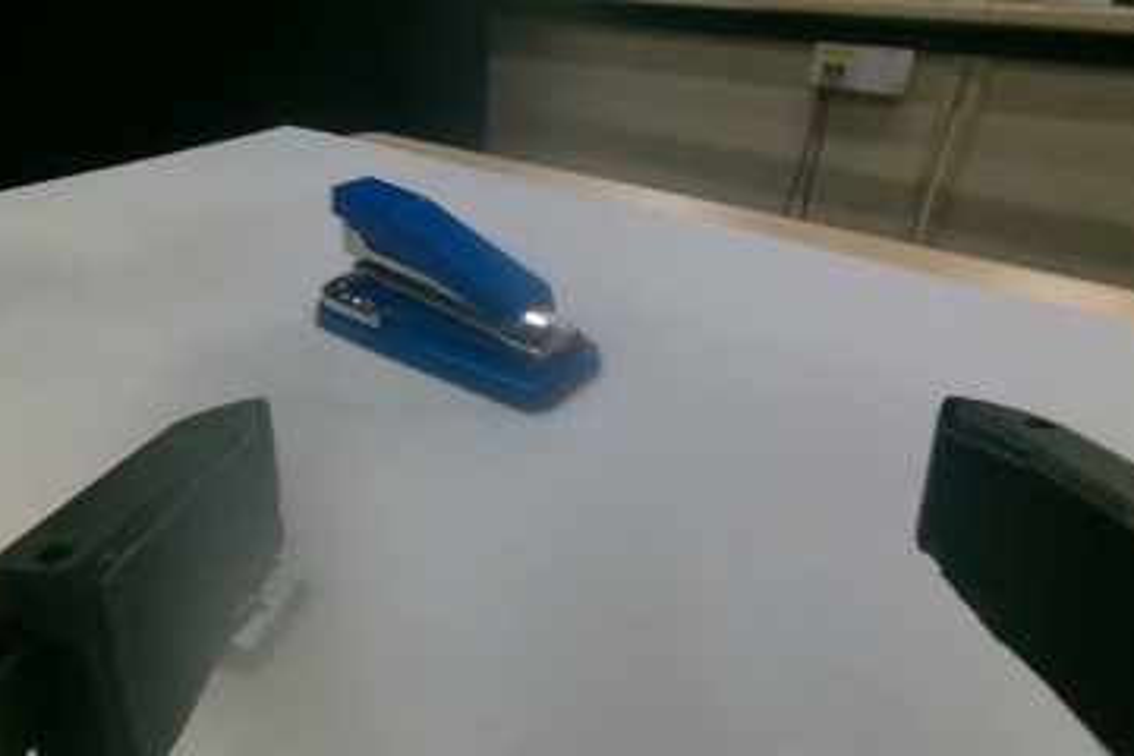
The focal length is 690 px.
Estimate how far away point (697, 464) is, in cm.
23.7
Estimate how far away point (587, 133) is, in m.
1.62
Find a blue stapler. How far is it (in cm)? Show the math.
Position in the image: (439, 303)
Endpoints: (426, 369), (484, 237)
Apparent span = √((484 - 426)² + (369 - 237)²) = 144 px
True span ≈ 6.0 cm
Distance from the camera = focal length × true span / apparent span = 690 × 6.0 / 144 = 28.8 cm
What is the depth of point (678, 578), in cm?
19.4
